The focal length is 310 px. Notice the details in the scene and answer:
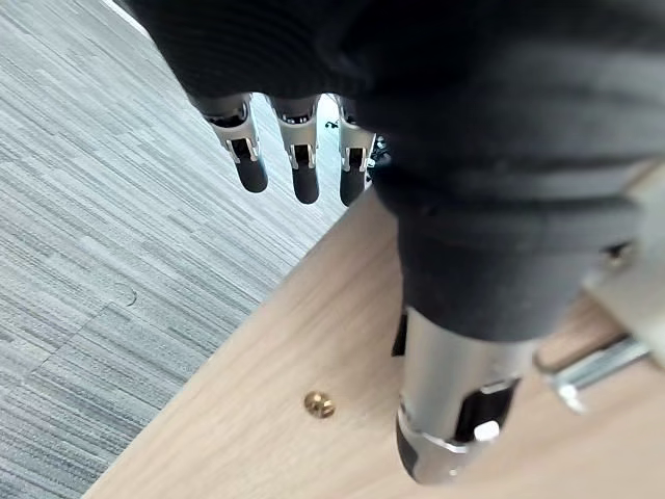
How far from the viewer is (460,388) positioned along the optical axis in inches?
2.59

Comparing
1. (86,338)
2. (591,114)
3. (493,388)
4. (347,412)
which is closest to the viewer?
(591,114)

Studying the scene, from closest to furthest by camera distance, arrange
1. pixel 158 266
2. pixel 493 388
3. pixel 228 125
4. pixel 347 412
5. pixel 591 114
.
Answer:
pixel 591 114, pixel 493 388, pixel 347 412, pixel 228 125, pixel 158 266

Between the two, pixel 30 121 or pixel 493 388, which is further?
pixel 30 121

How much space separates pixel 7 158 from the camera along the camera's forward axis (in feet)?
2.756

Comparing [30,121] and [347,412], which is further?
[30,121]

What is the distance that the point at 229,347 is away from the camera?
0.099m

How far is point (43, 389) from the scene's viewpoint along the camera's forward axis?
59.4 centimetres

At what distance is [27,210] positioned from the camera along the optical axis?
2.597ft

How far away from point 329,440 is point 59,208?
42.93 inches

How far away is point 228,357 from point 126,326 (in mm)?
848

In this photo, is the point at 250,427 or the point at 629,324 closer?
the point at 629,324

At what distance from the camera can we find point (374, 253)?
7.7 centimetres

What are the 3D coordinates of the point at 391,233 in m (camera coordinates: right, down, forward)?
(0.012, -0.006, 0.075)

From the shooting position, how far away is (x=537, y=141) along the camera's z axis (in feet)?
0.140

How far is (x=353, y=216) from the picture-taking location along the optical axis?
75 mm

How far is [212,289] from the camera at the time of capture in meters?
1.040

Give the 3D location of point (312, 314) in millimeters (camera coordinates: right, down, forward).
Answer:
(-8, 16, 87)

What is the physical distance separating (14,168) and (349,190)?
1.117 m

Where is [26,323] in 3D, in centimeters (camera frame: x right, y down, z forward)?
(-65.0, 13.6, 64.1)

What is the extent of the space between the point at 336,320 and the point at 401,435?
3.4 cm

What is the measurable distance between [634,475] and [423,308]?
6.5 centimetres

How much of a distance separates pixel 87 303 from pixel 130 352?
15.8cm
